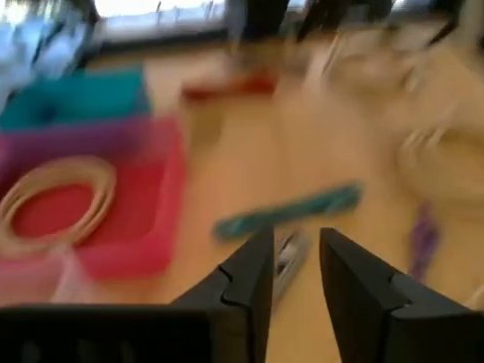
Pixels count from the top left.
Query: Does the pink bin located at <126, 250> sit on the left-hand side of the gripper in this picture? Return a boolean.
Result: true
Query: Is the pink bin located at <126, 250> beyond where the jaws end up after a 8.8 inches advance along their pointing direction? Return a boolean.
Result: false
